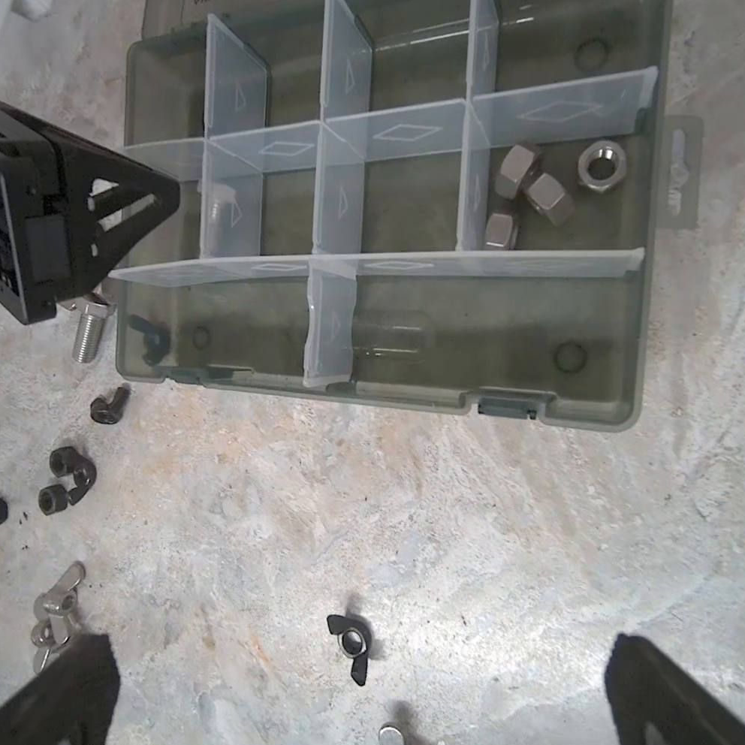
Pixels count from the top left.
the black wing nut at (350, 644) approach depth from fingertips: 15 centimeters
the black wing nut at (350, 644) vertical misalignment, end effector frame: 19 centimeters down
